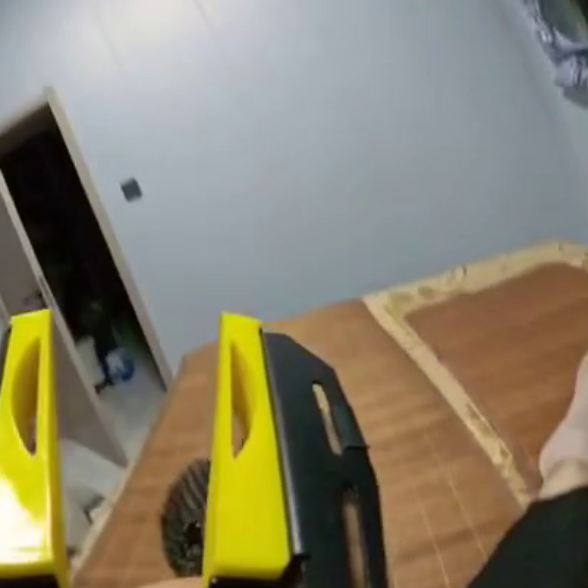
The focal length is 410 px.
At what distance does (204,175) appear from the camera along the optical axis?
2.23 m

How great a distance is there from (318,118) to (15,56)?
1.98 meters

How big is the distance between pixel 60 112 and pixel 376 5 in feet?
6.45

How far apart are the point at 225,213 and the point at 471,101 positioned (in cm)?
152.8

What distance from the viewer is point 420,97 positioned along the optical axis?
2.15 meters

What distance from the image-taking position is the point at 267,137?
2.19 metres

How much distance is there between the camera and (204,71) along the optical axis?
2123mm

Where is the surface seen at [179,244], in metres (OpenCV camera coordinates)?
(-0.641, -0.294, 2.295)

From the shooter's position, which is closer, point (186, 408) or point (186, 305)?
point (186, 408)

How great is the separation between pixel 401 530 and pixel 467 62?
2.35 m

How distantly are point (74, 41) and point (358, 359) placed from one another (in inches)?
95.24

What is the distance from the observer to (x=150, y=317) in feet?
7.79

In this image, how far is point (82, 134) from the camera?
2.17 m

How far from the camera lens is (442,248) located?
229.0 cm

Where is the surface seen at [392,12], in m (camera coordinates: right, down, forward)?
(0.664, -1.527, 2.066)

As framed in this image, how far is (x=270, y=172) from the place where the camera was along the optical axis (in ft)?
7.31

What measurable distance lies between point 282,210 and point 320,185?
0.25 meters

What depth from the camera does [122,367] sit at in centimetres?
353.3

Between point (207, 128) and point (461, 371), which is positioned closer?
point (461, 371)

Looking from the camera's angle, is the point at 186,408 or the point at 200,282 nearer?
the point at 186,408

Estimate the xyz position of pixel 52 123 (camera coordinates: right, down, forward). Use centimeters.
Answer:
(-152.4, -120.2, 230.9)
